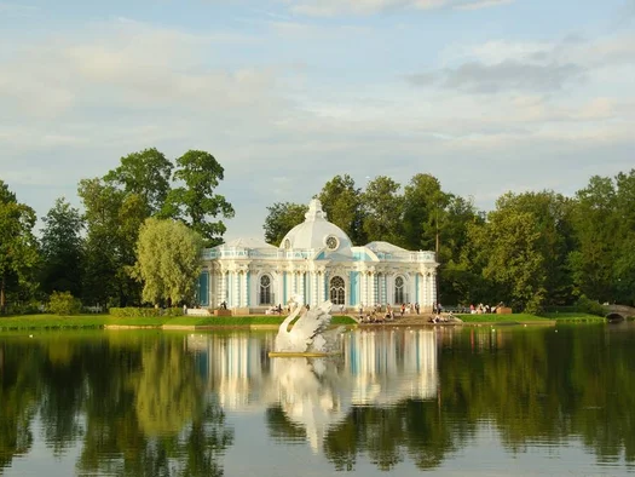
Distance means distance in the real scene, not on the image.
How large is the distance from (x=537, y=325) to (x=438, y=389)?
44.7 m

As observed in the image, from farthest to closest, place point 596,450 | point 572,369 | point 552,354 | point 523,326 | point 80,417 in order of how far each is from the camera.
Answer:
1. point 523,326
2. point 552,354
3. point 572,369
4. point 80,417
5. point 596,450

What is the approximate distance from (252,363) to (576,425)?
16535mm

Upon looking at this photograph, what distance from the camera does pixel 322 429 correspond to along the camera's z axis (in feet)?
64.4

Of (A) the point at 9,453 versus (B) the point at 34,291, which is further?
(B) the point at 34,291

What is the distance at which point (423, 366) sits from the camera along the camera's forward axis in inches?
1291

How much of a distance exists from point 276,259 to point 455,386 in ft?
162

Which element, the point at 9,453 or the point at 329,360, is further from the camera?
the point at 329,360

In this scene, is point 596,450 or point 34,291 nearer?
point 596,450

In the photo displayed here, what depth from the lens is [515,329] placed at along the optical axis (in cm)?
6123

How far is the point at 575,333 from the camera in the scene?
56093 millimetres

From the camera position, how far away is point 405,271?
77.8 meters

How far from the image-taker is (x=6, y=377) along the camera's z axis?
30.9m

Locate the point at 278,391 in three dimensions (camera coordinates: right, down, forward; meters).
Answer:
(-1.02, 4.03, 25.83)

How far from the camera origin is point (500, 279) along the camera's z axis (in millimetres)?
75190

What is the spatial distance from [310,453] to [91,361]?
20553mm

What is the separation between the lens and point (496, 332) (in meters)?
57.7

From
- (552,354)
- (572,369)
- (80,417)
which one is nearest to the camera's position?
(80,417)

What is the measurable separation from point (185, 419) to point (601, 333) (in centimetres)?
3984

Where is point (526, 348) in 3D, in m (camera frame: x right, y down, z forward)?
(9.01, 4.71, 42.12)

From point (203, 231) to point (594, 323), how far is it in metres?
31.3

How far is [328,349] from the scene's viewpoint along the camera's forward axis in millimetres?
37905

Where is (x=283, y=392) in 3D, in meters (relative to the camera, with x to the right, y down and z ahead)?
(-0.88, 4.02, 25.54)
